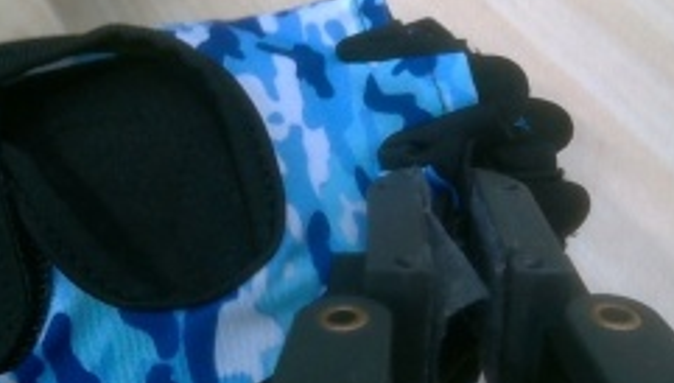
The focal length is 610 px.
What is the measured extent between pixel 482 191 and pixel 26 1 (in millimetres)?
202

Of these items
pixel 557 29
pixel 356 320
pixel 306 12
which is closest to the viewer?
pixel 356 320

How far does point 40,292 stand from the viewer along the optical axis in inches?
4.12

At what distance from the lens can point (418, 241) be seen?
7.6 centimetres

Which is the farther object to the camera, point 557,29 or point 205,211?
point 557,29

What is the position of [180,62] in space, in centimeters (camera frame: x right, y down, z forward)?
(-2.8, -2.3, 11.2)

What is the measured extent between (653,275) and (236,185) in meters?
0.093

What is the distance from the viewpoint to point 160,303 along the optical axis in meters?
0.105

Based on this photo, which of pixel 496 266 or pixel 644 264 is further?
pixel 644 264

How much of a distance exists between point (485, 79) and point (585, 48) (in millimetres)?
71

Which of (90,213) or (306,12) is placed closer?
(90,213)

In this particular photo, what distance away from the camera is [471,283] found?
79 mm

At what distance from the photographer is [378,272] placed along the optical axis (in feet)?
0.234

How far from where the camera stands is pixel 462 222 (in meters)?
0.093

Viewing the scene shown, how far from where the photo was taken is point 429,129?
0.100m

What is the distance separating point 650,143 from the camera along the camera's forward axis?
0.473 ft

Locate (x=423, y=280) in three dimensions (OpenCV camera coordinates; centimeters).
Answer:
(1.0, 1.0, 7.1)

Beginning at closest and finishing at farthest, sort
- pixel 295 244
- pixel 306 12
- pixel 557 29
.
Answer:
pixel 295 244 → pixel 306 12 → pixel 557 29

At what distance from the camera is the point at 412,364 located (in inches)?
2.79

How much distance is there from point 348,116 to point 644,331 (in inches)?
2.66

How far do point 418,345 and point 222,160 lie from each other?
0.184 feet

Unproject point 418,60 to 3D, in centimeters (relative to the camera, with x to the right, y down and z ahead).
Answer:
(1.5, -2.4, 10.9)
